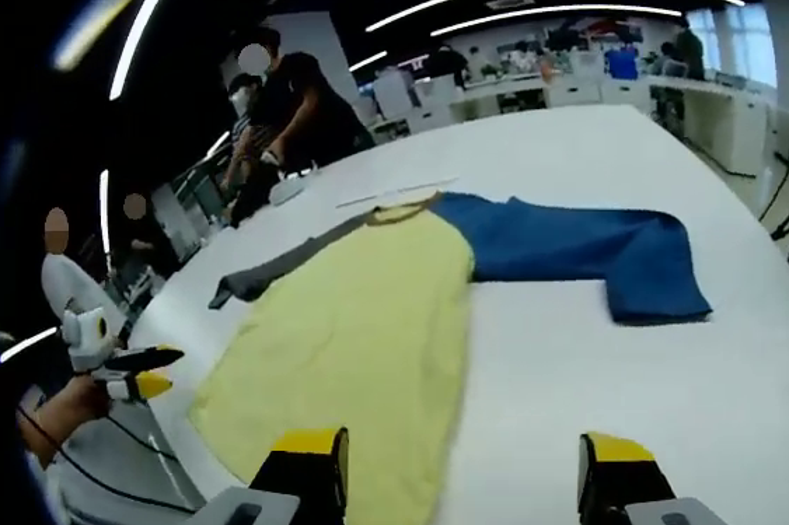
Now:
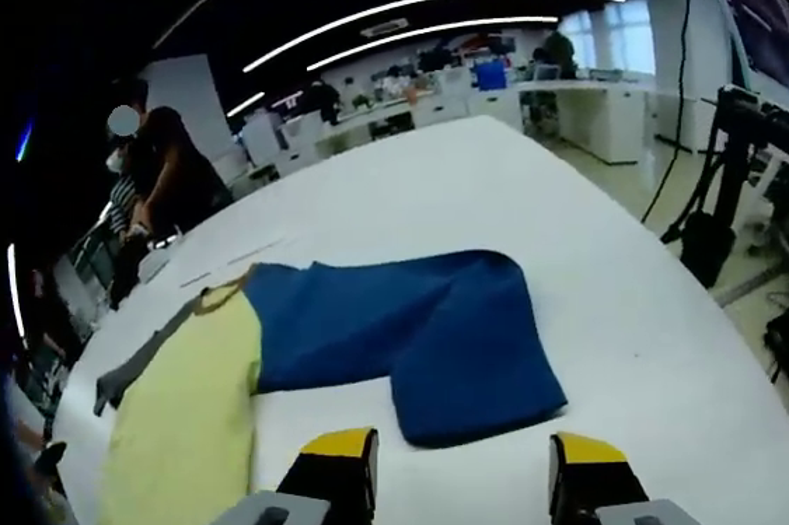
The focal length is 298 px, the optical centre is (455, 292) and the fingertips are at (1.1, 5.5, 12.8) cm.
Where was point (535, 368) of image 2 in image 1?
[693, 289]
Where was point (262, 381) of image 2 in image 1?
[478, 273]
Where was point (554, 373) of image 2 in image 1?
[704, 293]
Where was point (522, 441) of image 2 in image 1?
[686, 331]
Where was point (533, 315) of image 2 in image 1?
[691, 257]
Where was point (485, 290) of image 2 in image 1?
[662, 237]
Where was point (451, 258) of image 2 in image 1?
[632, 213]
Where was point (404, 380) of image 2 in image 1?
[612, 280]
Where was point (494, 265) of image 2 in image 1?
[666, 223]
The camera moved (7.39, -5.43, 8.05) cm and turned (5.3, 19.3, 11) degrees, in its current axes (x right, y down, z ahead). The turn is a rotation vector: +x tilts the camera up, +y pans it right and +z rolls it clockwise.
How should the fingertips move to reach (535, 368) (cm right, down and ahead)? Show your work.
Match in image 1: (693, 289)
Lens distortion: too large to triangulate
Estimated depth ≈ 15.7 cm
Right of the camera ≈ 4.4 cm
Down from the camera ≈ 4.2 cm
Offset = (right, down, depth) - fingertips = (4.4, 4.2, 15.7) - (1.1, 5.5, 12.8) = (3.3, -1.3, 2.9) cm
Would closing now pinch that exact spot? no
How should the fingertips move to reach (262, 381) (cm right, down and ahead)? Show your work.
Match in image 1: (478, 273)
Lens distortion: too large to triangulate
Estimated depth ≈ 18.2 cm
Right of the camera ≈ -14.5 cm
Down from the camera ≈ 6.7 cm
Offset = (right, down, depth) - fingertips = (-14.5, 6.7, 18.2) - (1.1, 5.5, 12.8) = (-15.6, 1.2, 5.4) cm
Would closing now pinch that exact spot? no
